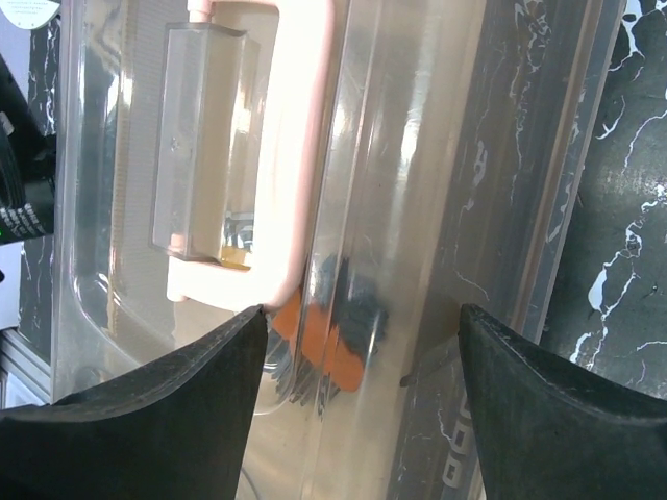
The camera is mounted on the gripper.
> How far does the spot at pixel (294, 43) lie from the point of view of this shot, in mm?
133
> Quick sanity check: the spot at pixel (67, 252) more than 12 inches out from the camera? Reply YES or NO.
NO
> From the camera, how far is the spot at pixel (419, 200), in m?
0.125
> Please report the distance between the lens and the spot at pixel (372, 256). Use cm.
13.1
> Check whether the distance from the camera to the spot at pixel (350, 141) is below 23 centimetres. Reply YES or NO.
YES
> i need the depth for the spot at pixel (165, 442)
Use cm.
7.6
